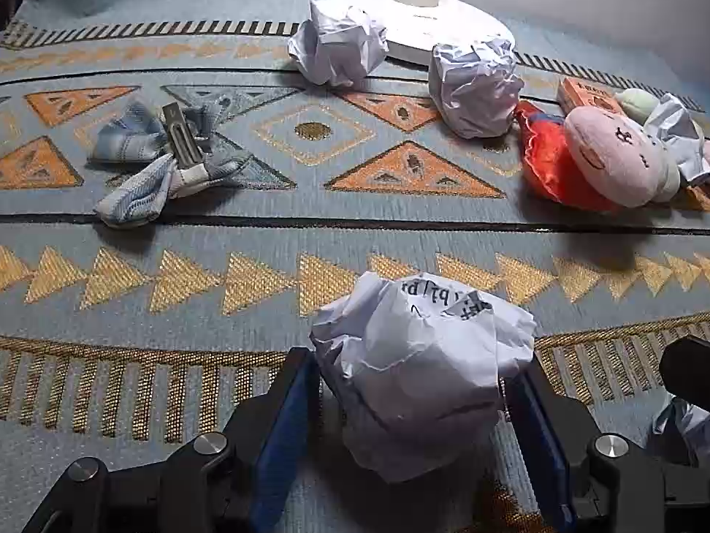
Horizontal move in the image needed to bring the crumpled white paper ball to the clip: left.
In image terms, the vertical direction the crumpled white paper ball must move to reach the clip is up.
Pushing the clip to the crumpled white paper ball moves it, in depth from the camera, closer
